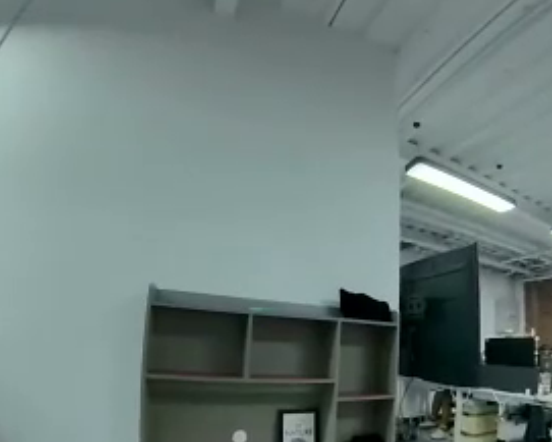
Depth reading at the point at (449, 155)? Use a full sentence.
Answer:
The point at (449, 155) appears at a camera distance of 2.69 m.
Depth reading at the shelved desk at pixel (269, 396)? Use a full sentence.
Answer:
The shelved desk at pixel (269, 396) appears at a camera distance of 0.97 m.
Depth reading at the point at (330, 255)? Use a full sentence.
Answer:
The point at (330, 255) appears at a camera distance of 1.22 m.
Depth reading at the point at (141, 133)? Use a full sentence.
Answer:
The point at (141, 133) appears at a camera distance of 1.20 m.
